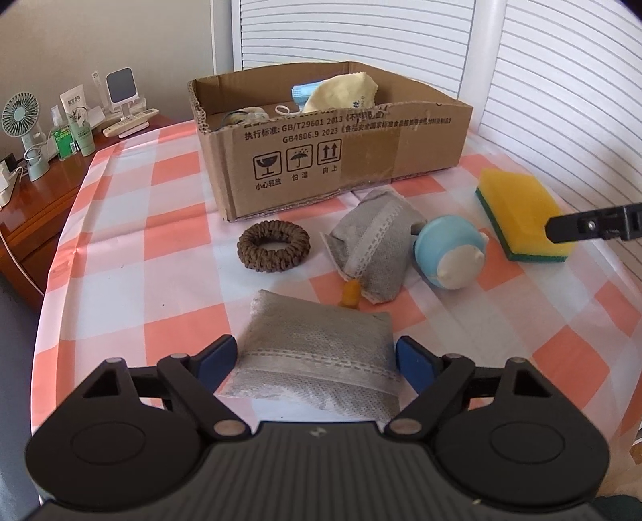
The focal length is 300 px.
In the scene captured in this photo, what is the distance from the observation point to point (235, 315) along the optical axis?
6.79 inches

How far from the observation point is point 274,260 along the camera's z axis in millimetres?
186

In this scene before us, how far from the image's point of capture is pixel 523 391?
7.4 cm

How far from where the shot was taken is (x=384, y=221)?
0.613ft

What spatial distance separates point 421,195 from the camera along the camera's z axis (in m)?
0.261

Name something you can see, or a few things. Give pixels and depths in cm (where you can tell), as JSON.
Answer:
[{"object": "yellow cloth", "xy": [341, 96], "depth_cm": 28.6}, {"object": "yellow-green sponge", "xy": [522, 217], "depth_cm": 19.9}, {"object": "small fan", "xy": [22, 120]}, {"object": "grey fabric pouch", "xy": [317, 361], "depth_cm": 12.5}, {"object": "brown braided ring", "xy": [274, 247]}, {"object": "blue-and-white plush toy", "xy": [450, 251], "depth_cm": 16.1}]

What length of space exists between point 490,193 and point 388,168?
0.319 ft

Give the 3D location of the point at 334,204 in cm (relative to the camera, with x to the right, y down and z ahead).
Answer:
(1.2, -5.3, 24.3)

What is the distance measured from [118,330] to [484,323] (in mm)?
234

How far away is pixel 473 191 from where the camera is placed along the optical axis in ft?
0.892

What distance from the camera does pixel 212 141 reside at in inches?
6.57

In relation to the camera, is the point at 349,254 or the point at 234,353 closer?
the point at 234,353

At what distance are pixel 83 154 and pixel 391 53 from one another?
667 millimetres

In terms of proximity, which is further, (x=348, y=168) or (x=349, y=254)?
(x=348, y=168)

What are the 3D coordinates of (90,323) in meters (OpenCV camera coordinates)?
(-0.154, 0.037, 0.157)

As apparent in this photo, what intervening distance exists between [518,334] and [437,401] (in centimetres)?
13.8

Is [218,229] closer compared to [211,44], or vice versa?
[218,229]

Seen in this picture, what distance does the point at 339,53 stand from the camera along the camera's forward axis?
552mm
